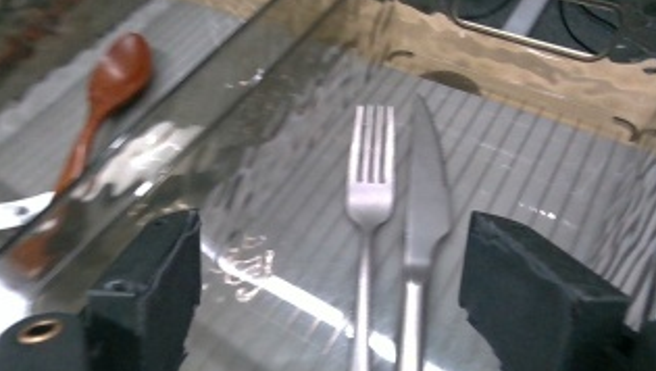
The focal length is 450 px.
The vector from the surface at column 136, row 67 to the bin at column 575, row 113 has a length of 26.4 centimeters.
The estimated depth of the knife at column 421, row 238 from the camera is 22.2 centimeters.
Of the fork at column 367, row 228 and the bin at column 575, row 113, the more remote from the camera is the bin.
